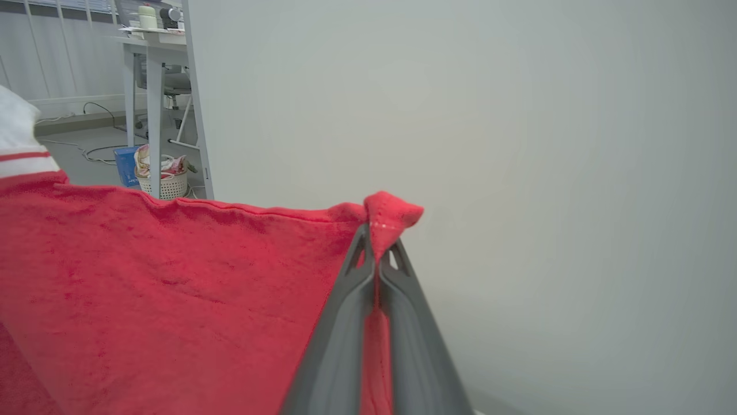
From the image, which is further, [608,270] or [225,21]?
[225,21]

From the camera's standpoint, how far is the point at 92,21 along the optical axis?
228.1 centimetres

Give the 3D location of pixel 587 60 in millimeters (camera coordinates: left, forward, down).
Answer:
(-261, 324, -172)

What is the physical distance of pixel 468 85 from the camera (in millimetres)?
394

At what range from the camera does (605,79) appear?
322 mm

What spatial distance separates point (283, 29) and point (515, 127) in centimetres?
43.6

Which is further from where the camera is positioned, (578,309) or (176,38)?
(176,38)

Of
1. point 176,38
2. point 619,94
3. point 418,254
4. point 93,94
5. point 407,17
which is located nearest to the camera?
point 619,94

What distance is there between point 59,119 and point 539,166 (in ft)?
11.226

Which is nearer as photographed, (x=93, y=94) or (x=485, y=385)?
(x=485, y=385)

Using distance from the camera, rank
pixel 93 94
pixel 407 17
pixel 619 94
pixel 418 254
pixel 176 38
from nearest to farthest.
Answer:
pixel 619 94 < pixel 407 17 < pixel 418 254 < pixel 176 38 < pixel 93 94

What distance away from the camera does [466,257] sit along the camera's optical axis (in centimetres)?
47.9

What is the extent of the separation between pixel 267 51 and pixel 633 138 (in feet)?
1.975

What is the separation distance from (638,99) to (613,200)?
4.90 inches

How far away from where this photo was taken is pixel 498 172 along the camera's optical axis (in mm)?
413

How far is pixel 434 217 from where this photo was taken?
0.485 meters

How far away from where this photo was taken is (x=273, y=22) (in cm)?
51.9

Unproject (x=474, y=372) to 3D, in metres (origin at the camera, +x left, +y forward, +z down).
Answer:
(-0.209, 0.542, 0.321)

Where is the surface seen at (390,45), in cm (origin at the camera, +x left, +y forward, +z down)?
(-3.7, 42.9, -24.5)

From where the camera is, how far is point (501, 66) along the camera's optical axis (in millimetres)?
367

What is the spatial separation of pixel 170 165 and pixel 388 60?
147.9 cm

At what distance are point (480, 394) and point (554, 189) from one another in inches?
16.65

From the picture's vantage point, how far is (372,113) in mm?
482
